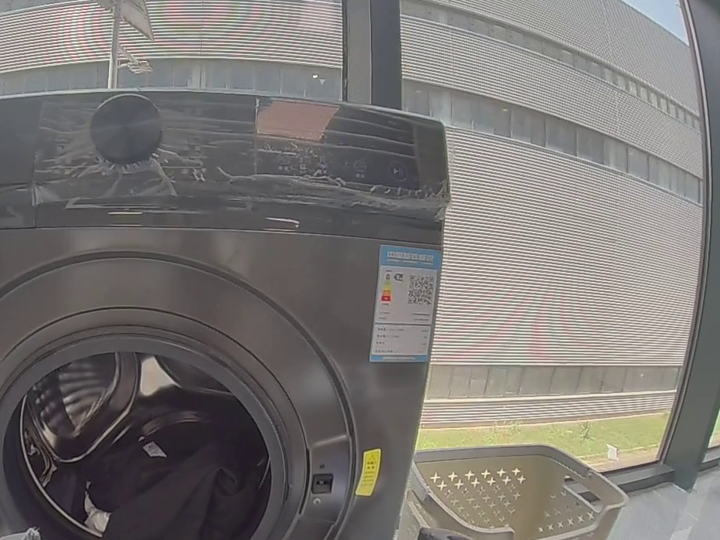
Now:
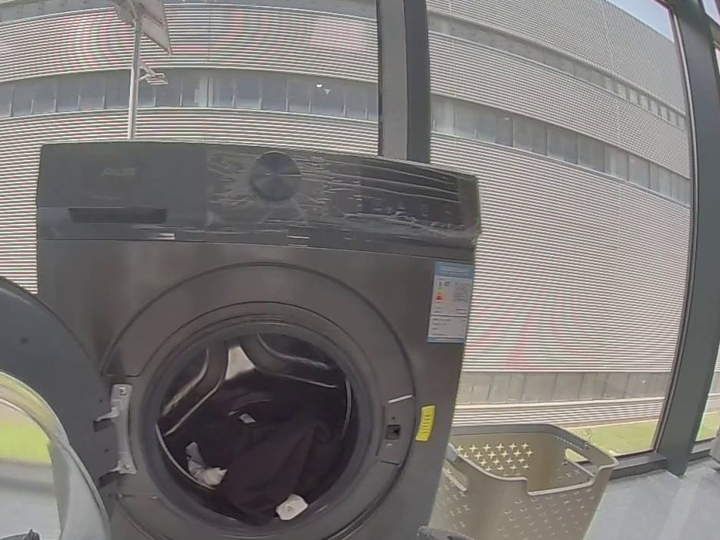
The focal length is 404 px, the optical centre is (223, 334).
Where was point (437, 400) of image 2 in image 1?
[386, 438]
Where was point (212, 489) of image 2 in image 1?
[98, 539]
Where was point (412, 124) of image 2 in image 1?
[378, 86]
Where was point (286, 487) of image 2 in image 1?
out of view
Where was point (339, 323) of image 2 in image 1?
[235, 336]
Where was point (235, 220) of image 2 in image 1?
[73, 195]
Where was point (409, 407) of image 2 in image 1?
[345, 451]
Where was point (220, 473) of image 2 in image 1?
[106, 521]
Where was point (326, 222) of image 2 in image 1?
[204, 191]
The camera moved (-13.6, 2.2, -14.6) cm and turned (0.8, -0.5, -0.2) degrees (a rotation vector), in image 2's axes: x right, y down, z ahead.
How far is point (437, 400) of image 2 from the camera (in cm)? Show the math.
Same point in image 1: (386, 438)
Lens distortion: too large to triangulate
Estimated depth ≈ 53.4 cm
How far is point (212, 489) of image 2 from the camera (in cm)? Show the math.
Same point in image 1: (98, 539)
Lens distortion: too large to triangulate
Estimated depth ≈ 61.8 cm
